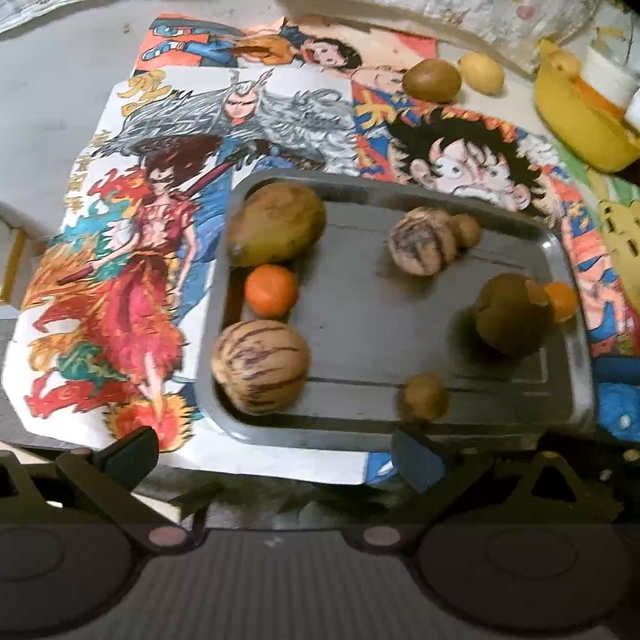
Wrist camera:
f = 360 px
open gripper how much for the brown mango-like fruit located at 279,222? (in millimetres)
Just about 64 mm.
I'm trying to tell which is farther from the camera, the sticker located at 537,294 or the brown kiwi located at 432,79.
The brown kiwi is more distant.
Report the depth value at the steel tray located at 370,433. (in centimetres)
About 21.1 cm from the camera.
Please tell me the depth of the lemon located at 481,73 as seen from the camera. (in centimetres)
Around 30.8 cm.
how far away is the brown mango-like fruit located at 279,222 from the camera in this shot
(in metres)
Its depth is about 0.211 m.
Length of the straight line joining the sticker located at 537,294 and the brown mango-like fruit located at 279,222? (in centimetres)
I'd say 17.6 cm.
